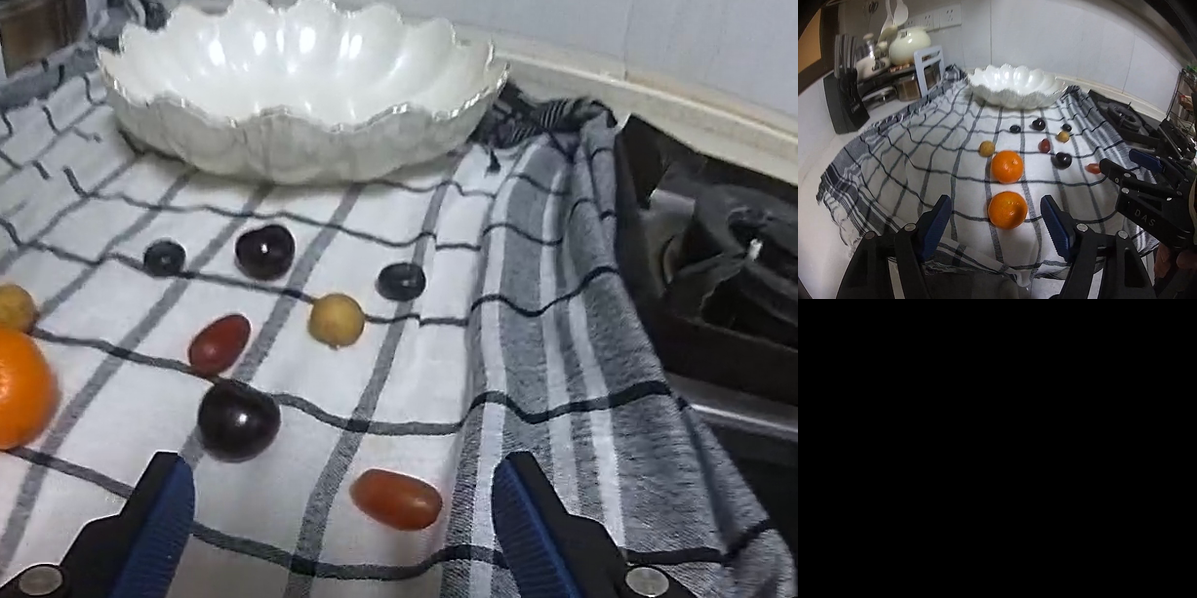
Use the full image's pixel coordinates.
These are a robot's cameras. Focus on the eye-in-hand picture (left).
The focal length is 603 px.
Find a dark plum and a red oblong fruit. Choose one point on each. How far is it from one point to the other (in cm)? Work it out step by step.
Dark plum: at (239, 425), depth ≈ 20.3 cm
Red oblong fruit: at (399, 500), depth ≈ 19.2 cm
Offset in the image plane ≈ 5.9 cm
Depth offset = 20.3 - 19.2 = 1.1 cm
Total distance = √(offset in the image plane² + depth offset²) = √(5.9² + 1.1²) = 6.0 cm
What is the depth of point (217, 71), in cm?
46.6
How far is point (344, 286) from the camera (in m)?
0.293
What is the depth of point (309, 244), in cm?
31.6
